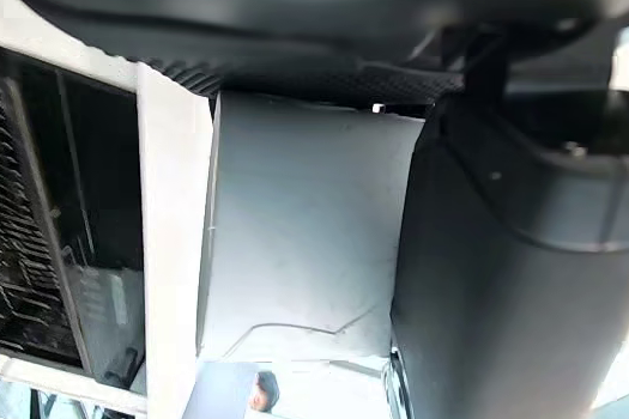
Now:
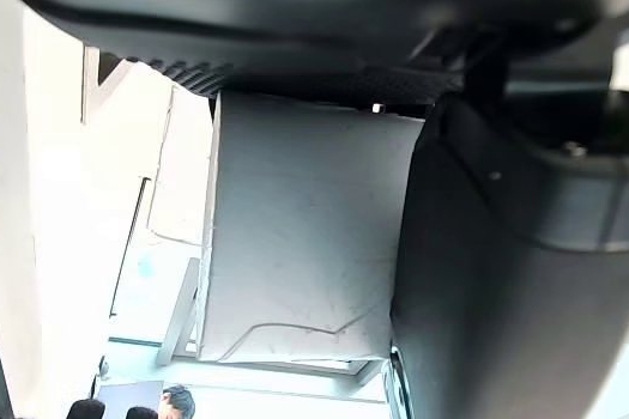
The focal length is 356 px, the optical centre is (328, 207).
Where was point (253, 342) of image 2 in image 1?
moved
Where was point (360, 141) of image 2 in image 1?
moved
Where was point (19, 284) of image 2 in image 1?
[174, 254]
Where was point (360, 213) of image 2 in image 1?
moved
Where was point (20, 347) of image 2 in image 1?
[164, 314]
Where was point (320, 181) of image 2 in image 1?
moved
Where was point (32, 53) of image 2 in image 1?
hidden
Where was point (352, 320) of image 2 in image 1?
moved
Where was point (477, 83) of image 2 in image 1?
on the gripper
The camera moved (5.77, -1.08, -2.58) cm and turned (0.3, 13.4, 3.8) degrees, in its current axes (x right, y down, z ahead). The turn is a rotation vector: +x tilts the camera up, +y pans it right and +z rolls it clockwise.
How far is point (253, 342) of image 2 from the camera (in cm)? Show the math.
Match in image 1: it moved, so can't triangulate
Depth ≈ 8.3 cm
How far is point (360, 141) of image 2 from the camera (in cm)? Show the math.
Match in image 1: it moved, so can't triangulate
Depth ≈ 8.3 cm
